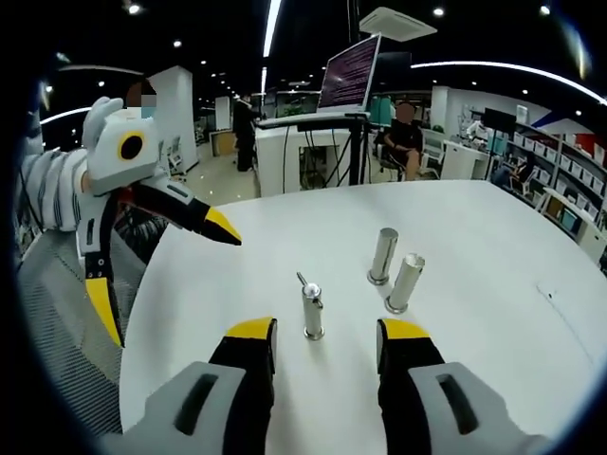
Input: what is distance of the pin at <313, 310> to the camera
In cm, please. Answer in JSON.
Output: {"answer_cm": 14.1}
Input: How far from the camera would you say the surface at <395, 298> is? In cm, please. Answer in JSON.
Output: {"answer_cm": 17.8}
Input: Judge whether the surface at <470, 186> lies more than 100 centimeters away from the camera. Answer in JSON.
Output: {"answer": false}
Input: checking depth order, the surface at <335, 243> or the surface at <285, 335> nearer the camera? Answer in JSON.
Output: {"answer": "surface at <285, 335>"}
